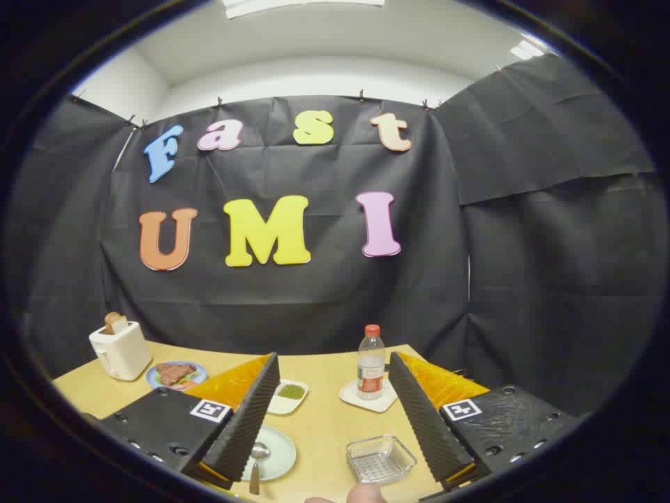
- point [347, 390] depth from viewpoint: 0.46 m
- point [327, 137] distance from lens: 0.92 m
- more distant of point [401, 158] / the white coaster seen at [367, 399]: point [401, 158]
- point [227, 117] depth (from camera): 0.83 m
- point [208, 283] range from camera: 0.80 m
